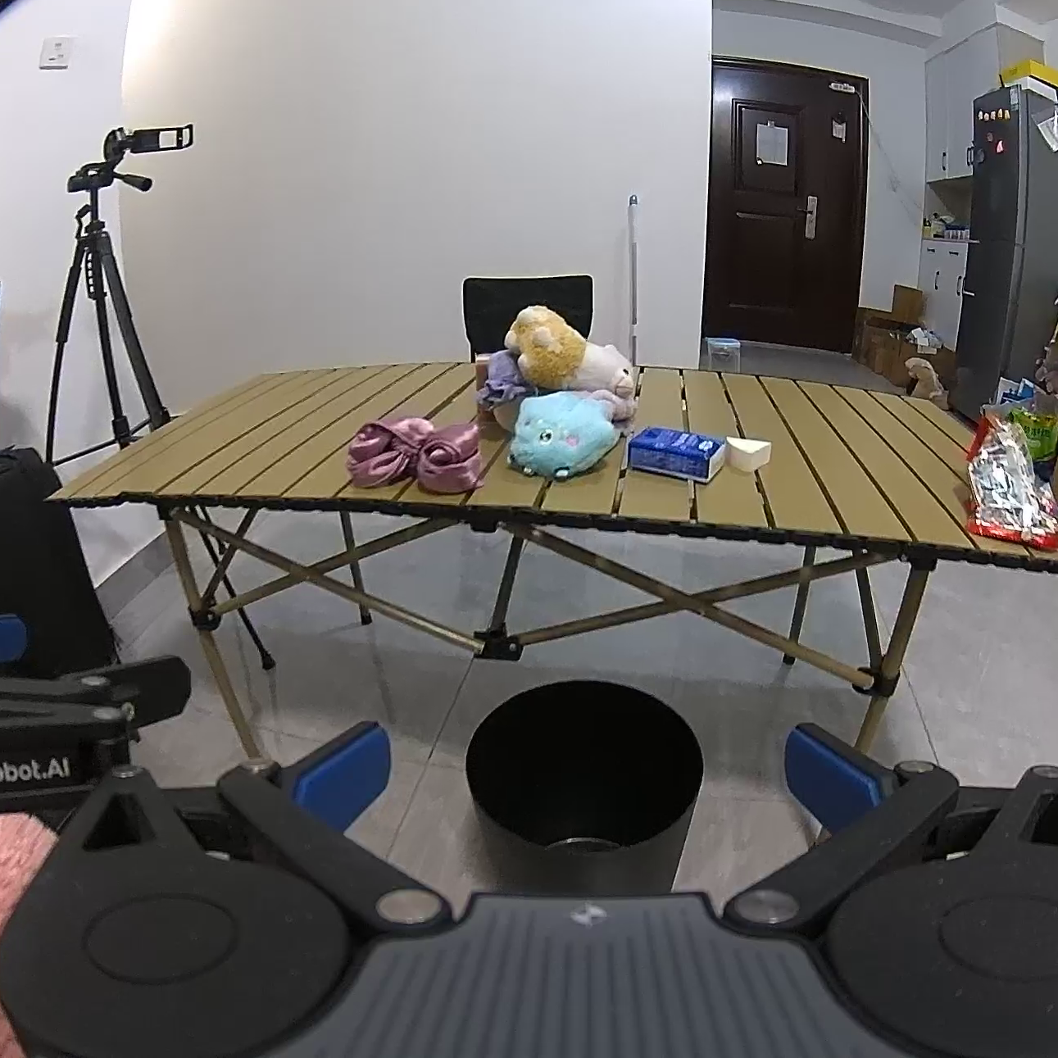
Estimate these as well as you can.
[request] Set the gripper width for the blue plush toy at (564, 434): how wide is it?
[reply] 87mm
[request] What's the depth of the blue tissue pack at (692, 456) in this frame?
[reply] 496mm
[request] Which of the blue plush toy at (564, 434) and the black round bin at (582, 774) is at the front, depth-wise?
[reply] The blue plush toy
